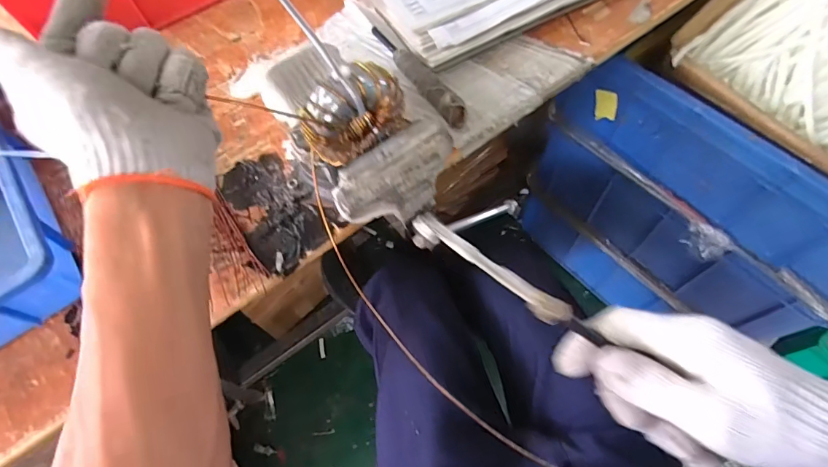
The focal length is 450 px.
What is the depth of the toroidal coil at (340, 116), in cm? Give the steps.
Edge pixels: (298, 142), (397, 80)
Real span across the view: about 8.5 cm
Span in the image = sqrt((397 - 298)^2 + (142 - 80)^2) = 117 px
Depth = focal length * real span / span in the image = 450 * 8.5 / 117 = 32.7 cm
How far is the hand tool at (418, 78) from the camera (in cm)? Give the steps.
Edge pixels: (373, 27), (464, 125)
Real span across the view: about 16.0 cm
Span in the image = sqrt((464 - 373)^2 + (125 - 27)^2) = 134 px
Depth = focal length * real span / span in the image = 450 * 16.0 / 134 = 53.7 cm
